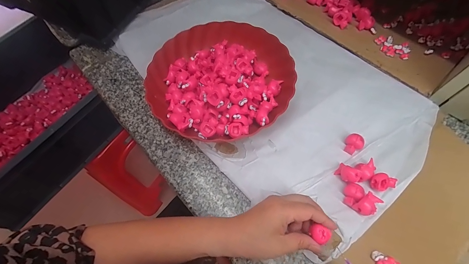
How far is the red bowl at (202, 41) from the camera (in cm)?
39.8
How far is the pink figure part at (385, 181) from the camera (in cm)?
32.4
